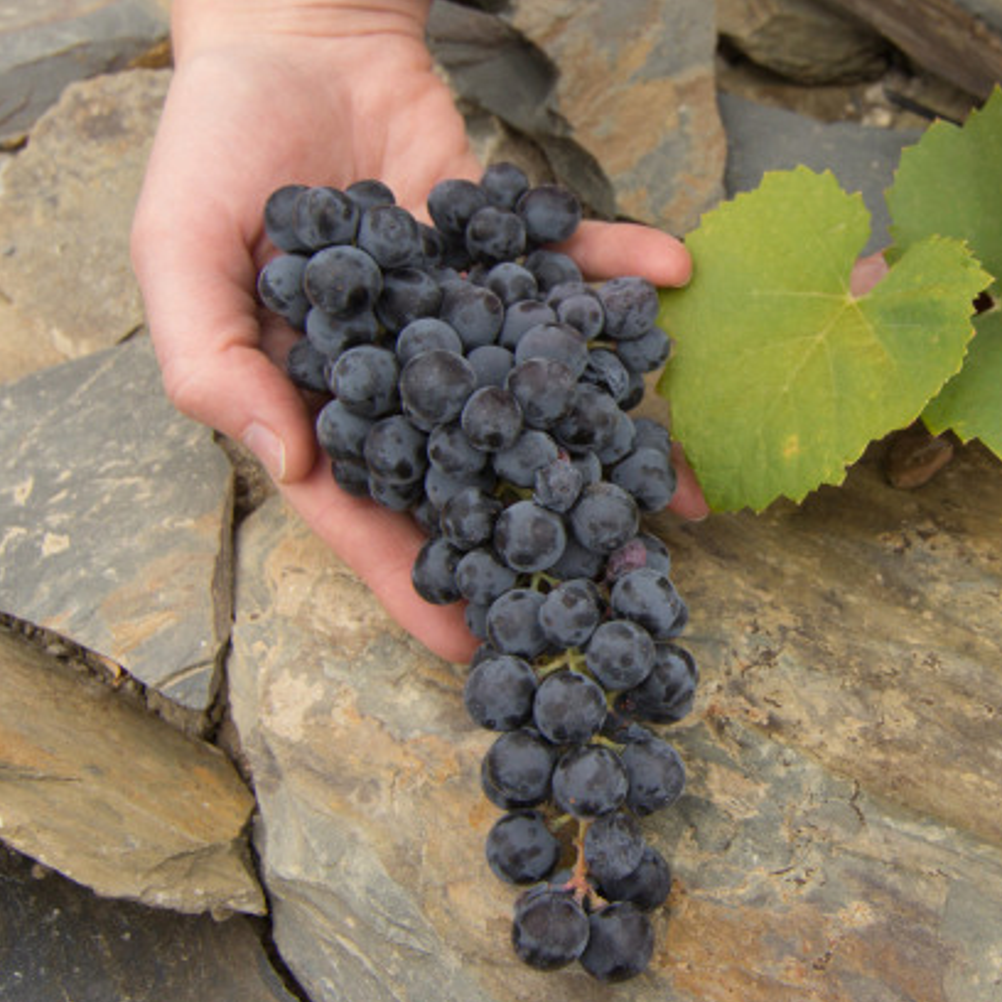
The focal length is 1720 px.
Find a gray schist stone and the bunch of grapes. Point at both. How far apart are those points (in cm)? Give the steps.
Gray schist stone: at (3, 737), depth: about 40.6 cm
Bunch of grapes: at (516, 516), depth: about 35.7 cm
Offset across the image: about 13.4 cm
Depth offset = 40.6 - 35.7 = 4.9 cm
Straight-line distance = sqrt(offset across the image^2 + depth offset^2) = sqrt(13.4^2 + 4.9^2) = 14.3 cm
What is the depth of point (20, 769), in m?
0.400
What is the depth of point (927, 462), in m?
0.447
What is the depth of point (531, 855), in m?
0.357
